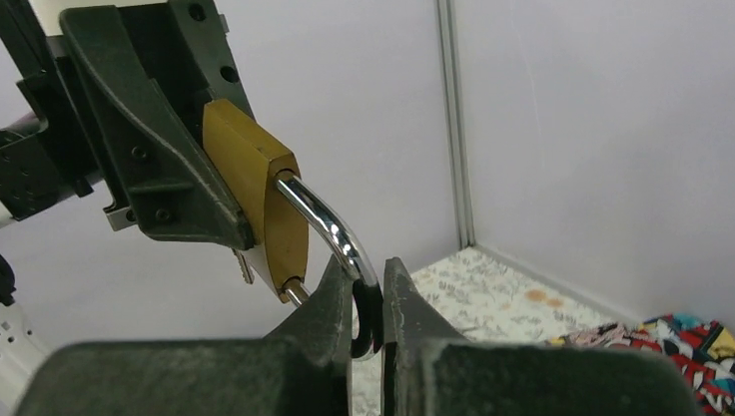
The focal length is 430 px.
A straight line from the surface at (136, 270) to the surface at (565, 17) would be 82.2 cm long.
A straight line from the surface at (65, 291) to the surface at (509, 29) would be 87.9 cm long.
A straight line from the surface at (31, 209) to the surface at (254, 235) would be 22.8 cm long.
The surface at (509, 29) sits 77.0 cm from the camera.
